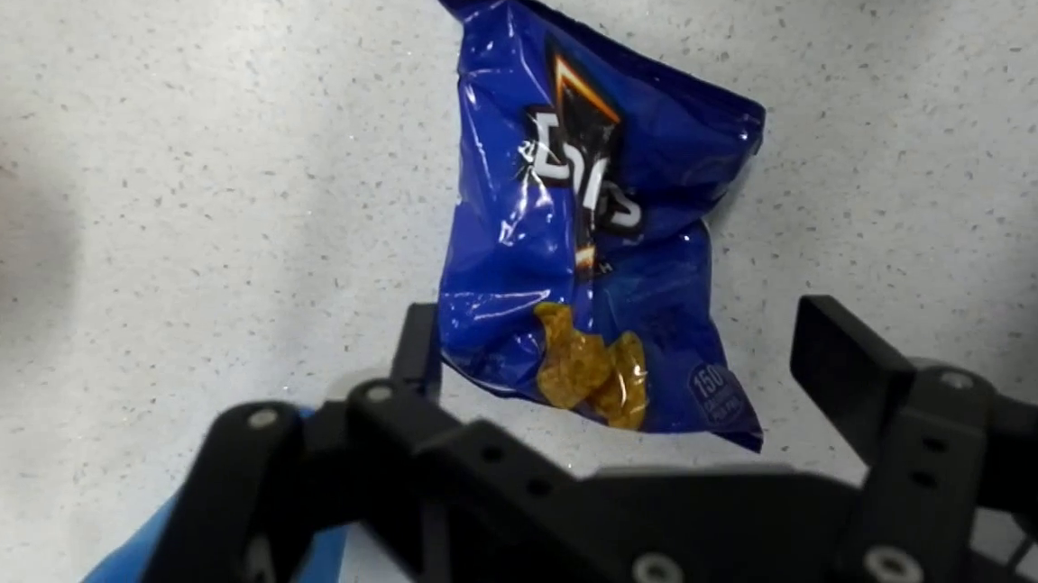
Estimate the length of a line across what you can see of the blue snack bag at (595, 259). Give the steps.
True size ≈ 11.7 cm
Edges: (593, 418), (598, 33)
Apparent size = √((598 − 593)² + (418 − 33)²) = 385 px
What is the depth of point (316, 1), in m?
0.227
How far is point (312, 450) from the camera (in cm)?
10.8
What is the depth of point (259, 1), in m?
0.228
